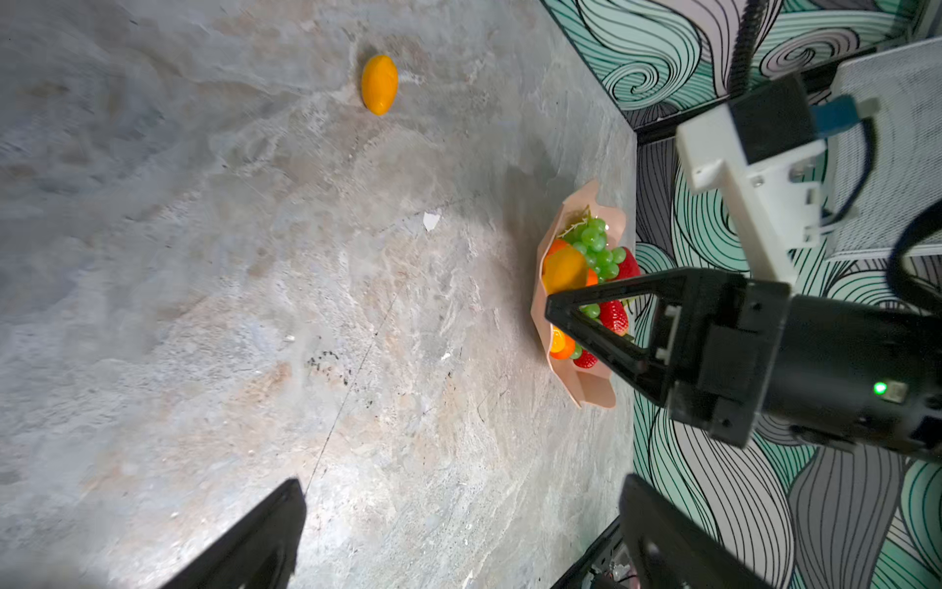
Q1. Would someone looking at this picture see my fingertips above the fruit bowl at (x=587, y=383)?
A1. No.

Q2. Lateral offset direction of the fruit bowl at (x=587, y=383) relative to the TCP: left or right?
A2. Looks like right.

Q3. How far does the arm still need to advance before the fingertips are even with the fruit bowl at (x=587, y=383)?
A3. Approx. 0.26 m.

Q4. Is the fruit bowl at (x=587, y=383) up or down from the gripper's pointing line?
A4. You'd move down.

